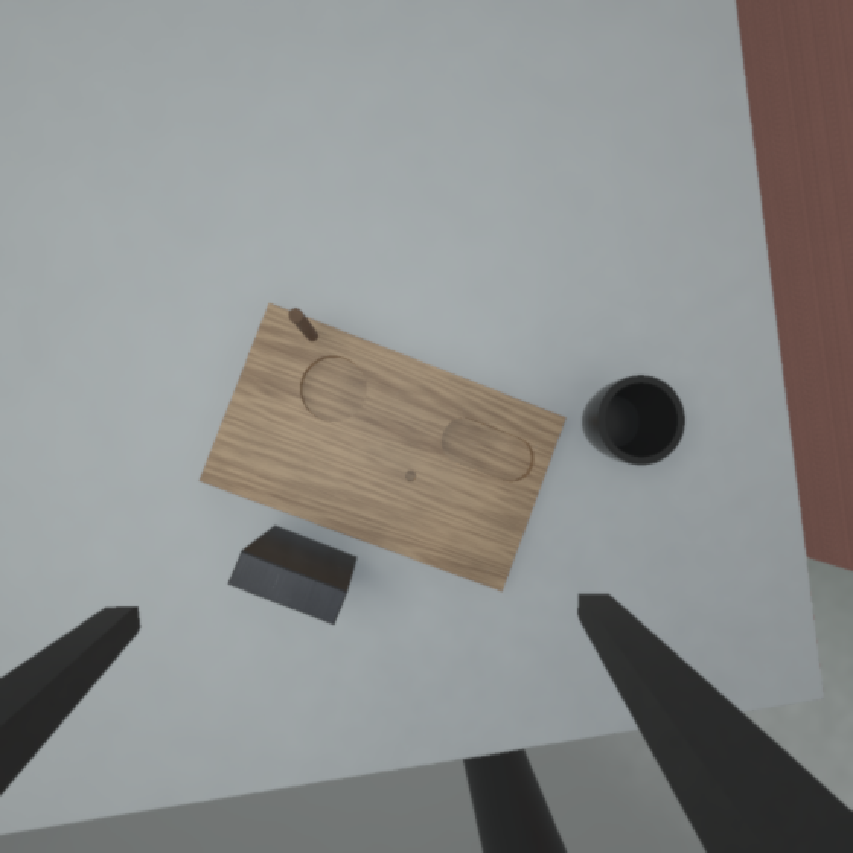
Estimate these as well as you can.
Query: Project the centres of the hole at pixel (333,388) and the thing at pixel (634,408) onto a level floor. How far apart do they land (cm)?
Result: 18.0
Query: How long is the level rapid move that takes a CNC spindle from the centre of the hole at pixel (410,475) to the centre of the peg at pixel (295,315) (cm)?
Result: 10.5
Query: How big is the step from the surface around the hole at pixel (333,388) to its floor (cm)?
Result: 0.8
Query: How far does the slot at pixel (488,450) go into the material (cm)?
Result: 0.8
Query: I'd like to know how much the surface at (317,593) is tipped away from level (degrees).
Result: 0
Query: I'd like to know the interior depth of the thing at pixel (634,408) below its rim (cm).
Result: 3.8
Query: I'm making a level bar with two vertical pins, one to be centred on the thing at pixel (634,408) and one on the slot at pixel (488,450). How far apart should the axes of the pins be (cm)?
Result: 8.5
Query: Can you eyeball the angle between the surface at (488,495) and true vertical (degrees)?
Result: 90
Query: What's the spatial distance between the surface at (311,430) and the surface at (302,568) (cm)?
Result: 9.0
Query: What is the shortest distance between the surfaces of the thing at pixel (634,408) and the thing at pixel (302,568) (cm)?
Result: 15.9
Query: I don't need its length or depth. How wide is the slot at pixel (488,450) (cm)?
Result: 2.9
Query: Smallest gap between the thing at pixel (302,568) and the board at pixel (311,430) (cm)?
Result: 1.1
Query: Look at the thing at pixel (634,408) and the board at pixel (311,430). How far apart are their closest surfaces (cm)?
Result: 1.0
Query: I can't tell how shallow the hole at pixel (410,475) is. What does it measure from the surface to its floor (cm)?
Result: 0.5
